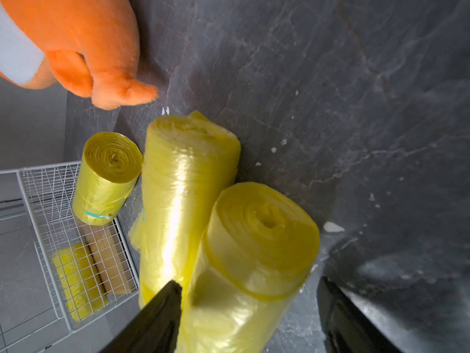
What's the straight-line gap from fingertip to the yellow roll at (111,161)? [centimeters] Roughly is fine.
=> 17 cm
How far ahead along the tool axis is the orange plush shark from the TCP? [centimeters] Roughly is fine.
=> 11 cm
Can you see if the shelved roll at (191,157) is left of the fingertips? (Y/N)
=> Y
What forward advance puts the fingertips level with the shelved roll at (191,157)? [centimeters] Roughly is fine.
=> 2 cm
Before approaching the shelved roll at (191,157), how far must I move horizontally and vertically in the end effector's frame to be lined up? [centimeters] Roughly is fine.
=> left: 3 cm / up: 6 cm
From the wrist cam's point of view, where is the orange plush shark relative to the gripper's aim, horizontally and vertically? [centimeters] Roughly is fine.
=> left: 14 cm / up: 11 cm
